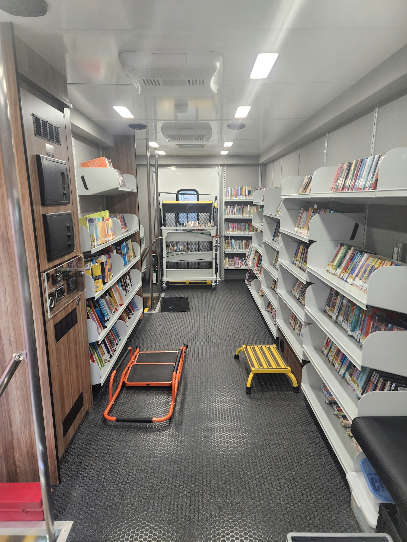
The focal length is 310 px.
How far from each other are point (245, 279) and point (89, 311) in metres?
3.95

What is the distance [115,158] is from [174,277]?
2.74m

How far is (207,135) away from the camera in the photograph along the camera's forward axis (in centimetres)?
398

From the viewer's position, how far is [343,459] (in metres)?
1.91

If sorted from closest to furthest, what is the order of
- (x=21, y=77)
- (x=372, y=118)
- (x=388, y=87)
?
(x=21, y=77) → (x=388, y=87) → (x=372, y=118)

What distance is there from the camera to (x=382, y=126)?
225cm

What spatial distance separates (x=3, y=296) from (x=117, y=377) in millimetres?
1749

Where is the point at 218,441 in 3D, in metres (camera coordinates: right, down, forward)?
(0.11, 1.25, 2.31)

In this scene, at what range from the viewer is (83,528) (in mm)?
1679

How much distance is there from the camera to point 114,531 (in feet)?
5.44

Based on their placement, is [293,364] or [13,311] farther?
[293,364]

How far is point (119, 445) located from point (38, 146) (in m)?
2.05

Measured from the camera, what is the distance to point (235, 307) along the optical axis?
519 cm

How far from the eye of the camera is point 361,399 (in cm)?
166

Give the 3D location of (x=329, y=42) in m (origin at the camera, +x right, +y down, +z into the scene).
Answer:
(0.70, -1.26, 1.74)

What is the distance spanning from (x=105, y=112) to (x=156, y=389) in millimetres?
2735

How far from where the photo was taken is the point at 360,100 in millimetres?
2248

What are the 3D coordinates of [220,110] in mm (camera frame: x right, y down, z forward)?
(170, -1591, 3113)

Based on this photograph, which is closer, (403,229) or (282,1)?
(282,1)

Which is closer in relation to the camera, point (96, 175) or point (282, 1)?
point (282, 1)

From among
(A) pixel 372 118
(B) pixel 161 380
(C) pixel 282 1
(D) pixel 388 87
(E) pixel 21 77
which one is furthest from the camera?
(B) pixel 161 380

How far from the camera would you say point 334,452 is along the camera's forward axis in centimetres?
205

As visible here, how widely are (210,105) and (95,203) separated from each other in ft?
6.09
